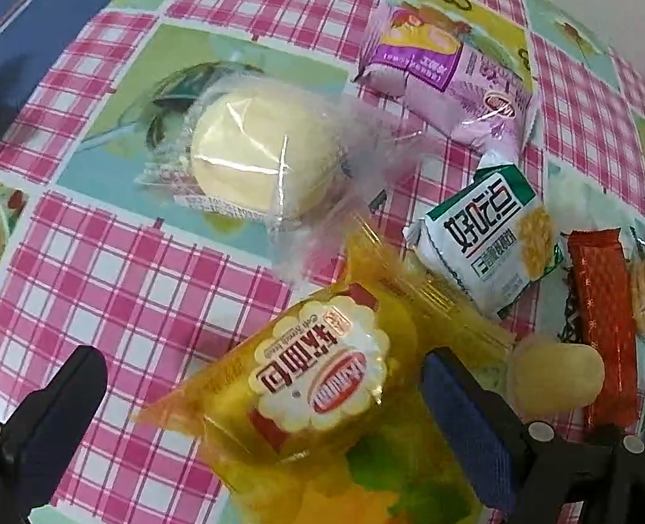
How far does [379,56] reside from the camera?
0.527 feet

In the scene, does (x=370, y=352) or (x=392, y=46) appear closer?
(x=370, y=352)

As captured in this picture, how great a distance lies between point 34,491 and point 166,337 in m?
0.088

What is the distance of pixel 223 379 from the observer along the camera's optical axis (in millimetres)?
109

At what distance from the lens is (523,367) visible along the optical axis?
160 millimetres

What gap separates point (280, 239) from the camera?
0.157 metres

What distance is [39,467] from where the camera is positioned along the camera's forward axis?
57 millimetres

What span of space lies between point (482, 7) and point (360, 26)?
0.399 ft

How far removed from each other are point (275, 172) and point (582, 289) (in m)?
0.173

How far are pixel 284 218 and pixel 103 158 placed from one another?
0.095 meters

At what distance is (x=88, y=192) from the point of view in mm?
146

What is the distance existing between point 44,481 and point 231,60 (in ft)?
0.650

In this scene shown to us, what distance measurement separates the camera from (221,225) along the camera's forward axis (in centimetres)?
15.4

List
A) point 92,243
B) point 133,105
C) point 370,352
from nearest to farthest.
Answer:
point 370,352 < point 92,243 < point 133,105

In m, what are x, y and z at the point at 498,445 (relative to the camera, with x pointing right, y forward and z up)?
(0.040, 0.072, -0.040)

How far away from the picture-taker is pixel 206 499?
0.123 metres

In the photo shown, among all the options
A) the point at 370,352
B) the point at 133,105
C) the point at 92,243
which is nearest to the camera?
the point at 370,352

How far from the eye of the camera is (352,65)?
7.53 inches

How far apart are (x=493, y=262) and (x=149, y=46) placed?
0.670ft

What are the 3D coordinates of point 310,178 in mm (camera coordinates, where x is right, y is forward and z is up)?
(-4, 126, 27)

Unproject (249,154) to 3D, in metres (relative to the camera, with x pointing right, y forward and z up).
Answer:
(-0.025, 0.126, 0.037)

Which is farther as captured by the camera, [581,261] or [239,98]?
[581,261]

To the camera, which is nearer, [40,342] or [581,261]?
[40,342]
